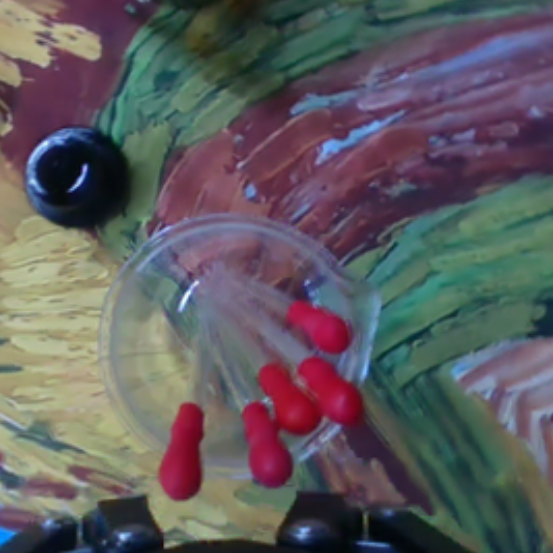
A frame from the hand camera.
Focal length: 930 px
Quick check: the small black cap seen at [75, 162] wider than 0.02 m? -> Yes
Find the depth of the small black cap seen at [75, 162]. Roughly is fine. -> 0.39 m
